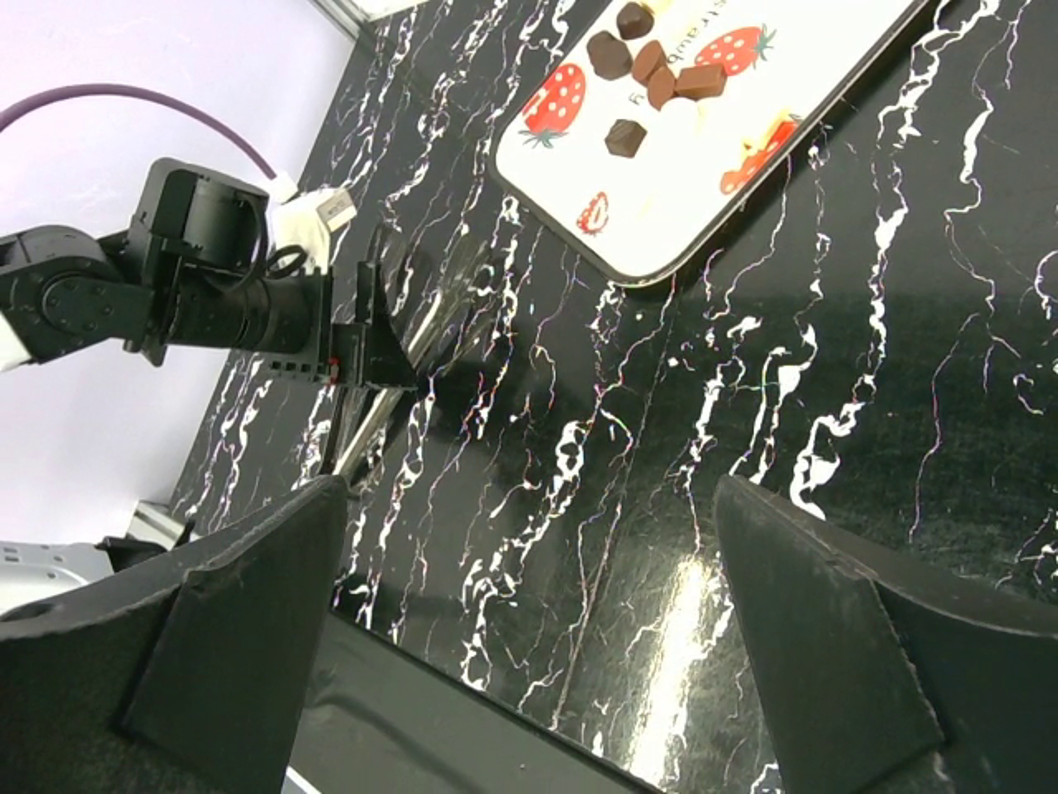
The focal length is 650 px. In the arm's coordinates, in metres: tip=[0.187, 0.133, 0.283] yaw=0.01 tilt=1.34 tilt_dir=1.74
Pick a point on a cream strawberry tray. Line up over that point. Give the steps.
Cream strawberry tray: at (633, 181)
Where the gripper would land: (810, 606)
Offset right in the picture ≈ -0.077 m
Offset up in the picture ≈ 0.332 m
Picture right, in the arm's axes = (cos(yaw), sin(yaw)) = (cos(0.01), sin(0.01)) = (1.000, 0.010)
Picture up, in the arm's axes = (-sin(yaw), cos(yaw)) = (-0.010, 1.000)
Move = offset right × picture right + offset up × picture up = -0.077 × (1.000, 0.010) + 0.332 × (-0.010, 1.000) = (-0.080, 0.331) m
New position = tip + move = (0.187, 0.133) + (-0.080, 0.331) = (0.107, 0.464) m
Distance to move = √((-0.080)² + 0.331²) = 0.341 m
Lined up already (within 0.02 m)? 0.341 ≥ 0.02, so no
